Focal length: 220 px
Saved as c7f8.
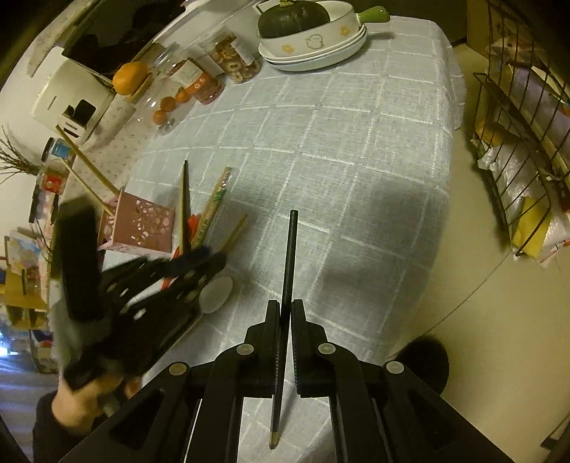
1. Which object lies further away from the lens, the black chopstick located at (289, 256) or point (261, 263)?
Point (261, 263) is further.
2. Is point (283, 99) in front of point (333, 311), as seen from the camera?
No.
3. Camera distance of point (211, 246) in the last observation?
Close to 254 millimeters.
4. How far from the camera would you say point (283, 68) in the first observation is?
That's 241 millimeters.
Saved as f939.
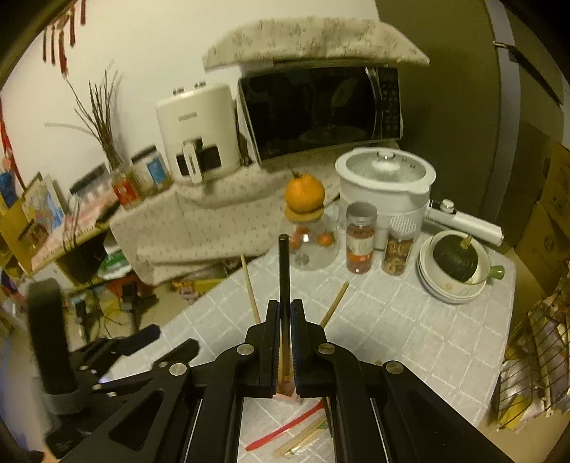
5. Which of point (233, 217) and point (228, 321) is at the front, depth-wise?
Point (228, 321), I think.
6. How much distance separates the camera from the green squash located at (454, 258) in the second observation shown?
Roughly 314 millimeters.
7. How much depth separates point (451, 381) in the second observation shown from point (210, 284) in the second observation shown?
by 462 millimeters
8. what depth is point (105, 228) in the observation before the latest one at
Roughly 244 millimeters from the viewpoint.
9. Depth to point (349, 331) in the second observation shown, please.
The camera is 368 millimeters from point (349, 331) in the second observation shown.
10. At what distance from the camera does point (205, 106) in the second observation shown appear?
It's about 469 millimeters away.
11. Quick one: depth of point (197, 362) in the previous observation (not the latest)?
Estimated at 240 millimeters.
